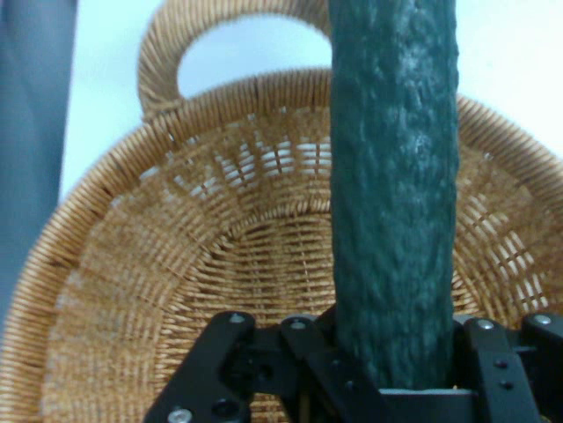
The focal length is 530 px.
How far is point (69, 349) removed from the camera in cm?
26.8

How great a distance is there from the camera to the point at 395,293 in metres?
0.125

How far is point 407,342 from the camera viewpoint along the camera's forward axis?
12.6 cm

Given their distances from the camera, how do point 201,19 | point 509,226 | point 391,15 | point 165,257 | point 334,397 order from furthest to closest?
point 165,257 > point 509,226 > point 201,19 > point 391,15 > point 334,397

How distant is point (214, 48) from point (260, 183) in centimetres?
13.5

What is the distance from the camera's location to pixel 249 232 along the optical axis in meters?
0.310

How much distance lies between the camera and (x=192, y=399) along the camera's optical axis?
0.342 feet

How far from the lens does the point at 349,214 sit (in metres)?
0.128

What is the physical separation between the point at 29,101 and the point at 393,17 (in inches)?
28.13

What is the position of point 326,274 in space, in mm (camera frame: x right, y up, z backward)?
(25, -36, -299)

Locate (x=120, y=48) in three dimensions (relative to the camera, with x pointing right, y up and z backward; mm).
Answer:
(-120, 121, -401)

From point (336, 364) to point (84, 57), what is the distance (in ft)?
1.188

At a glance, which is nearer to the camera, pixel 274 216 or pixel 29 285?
pixel 29 285

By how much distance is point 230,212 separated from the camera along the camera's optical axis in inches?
12.10

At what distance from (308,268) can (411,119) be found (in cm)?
18.6

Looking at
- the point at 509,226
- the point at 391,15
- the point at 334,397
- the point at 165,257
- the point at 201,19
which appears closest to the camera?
the point at 334,397

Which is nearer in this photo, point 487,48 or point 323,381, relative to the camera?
point 323,381

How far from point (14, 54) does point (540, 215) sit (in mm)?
731

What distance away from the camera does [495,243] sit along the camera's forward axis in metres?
0.267

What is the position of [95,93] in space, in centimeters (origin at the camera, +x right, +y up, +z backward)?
(-13.6, 8.6, -39.2)

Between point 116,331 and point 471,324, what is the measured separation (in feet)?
0.687

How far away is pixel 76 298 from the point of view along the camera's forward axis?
27.0 cm

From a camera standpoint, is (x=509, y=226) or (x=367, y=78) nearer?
(x=367, y=78)
